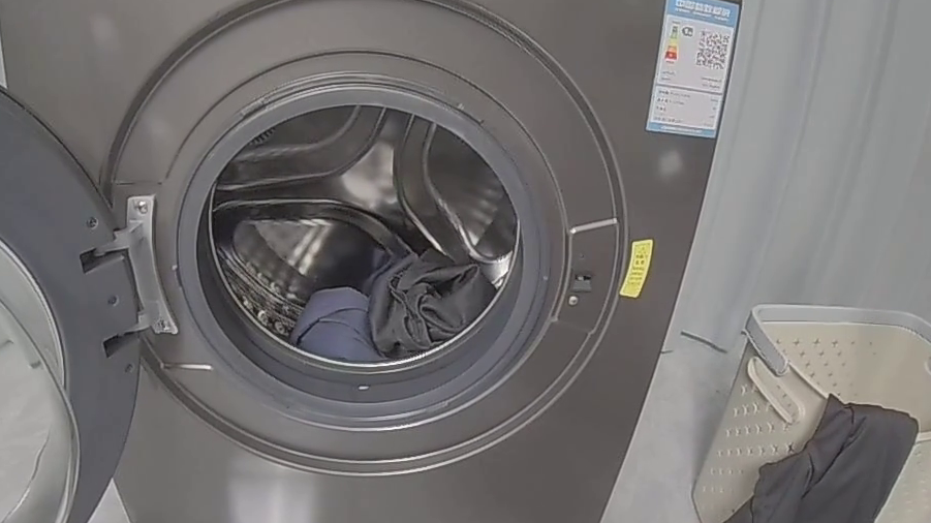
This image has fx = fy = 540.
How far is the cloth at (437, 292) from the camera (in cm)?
65.8
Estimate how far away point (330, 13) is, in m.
0.37
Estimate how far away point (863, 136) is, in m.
0.98
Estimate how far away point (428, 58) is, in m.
0.39
